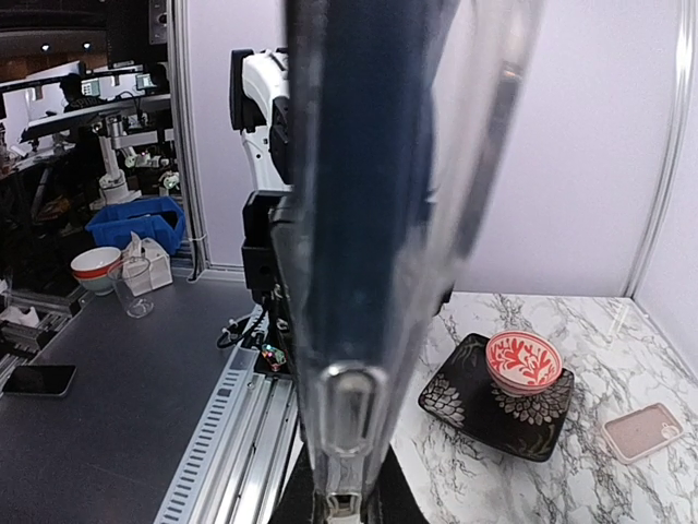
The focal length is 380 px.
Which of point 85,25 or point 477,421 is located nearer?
point 477,421

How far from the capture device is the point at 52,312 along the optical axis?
2.069ft

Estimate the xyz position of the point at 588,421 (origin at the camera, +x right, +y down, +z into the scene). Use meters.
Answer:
(0.357, 0.233, 0.425)

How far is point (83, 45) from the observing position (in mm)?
3433

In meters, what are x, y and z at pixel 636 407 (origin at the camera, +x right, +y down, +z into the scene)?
(0.464, 0.232, 0.430)

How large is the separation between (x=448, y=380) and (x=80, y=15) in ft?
17.89

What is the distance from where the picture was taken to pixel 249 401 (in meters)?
0.49

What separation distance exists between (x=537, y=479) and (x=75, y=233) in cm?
356.0

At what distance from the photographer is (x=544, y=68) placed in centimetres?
57.3

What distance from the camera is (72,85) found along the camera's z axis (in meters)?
2.67

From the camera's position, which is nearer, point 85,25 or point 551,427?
point 551,427

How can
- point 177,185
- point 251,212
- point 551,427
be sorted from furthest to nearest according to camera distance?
point 177,185, point 551,427, point 251,212

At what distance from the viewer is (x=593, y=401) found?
456mm

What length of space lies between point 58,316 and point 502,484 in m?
0.83

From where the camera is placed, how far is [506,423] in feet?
1.42

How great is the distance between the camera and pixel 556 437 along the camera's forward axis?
38.5 cm

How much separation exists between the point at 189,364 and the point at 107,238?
0.44 m

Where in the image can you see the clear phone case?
[492, 120]
